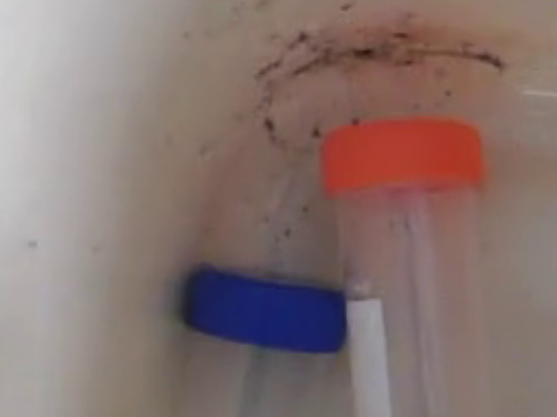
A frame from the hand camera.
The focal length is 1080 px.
- Looking at the picture, what's the actual width of the blue cap in inches?
- 0.6 in.
- Guess the length of the blue cap.
Options: 1.4 in | 6.3 in | 3.0 in | 0.7 in
- 1.4 in
